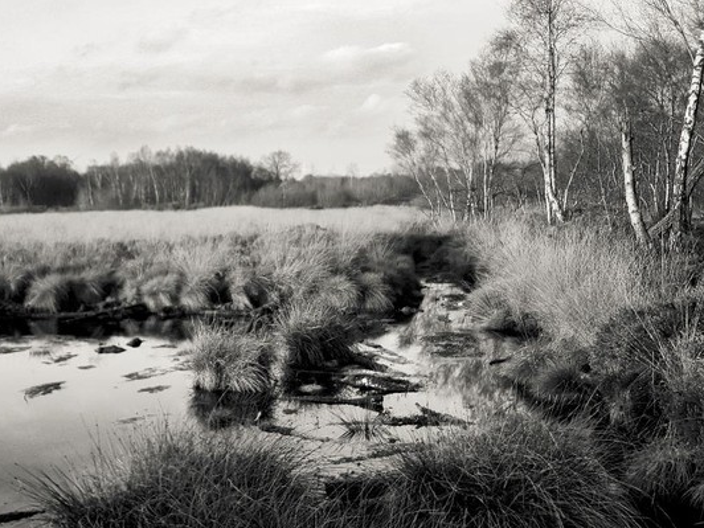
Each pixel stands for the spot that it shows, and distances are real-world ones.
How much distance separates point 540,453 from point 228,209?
109ft

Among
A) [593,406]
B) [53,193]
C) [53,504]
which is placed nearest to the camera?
[53,504]

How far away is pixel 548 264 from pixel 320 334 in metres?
3.92

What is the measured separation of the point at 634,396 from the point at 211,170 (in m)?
60.3

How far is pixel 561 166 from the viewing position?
36156mm

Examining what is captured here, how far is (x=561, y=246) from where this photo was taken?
503 inches

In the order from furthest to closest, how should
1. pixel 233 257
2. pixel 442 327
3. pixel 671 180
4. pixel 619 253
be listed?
pixel 671 180 > pixel 233 257 > pixel 442 327 > pixel 619 253

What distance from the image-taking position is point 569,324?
9.96m

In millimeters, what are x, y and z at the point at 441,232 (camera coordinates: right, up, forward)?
(3086, 1091, 26562)

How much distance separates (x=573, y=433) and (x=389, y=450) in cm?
140

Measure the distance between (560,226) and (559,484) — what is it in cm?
1178

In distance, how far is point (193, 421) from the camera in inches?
295

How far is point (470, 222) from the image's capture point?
28.5 meters

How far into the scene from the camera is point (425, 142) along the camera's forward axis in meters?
36.5

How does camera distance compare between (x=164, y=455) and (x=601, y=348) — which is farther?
(x=601, y=348)

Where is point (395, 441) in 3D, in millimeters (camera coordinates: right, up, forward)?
(339, -1408, 5936)

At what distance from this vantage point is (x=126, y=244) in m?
19.8

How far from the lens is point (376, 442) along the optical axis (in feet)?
21.1

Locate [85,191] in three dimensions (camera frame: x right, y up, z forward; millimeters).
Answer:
(-20625, 5642, 57067)

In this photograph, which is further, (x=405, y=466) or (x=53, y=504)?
(x=405, y=466)

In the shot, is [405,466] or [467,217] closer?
[405,466]

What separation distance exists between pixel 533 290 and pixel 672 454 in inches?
253

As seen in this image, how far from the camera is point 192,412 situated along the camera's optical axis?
8010mm
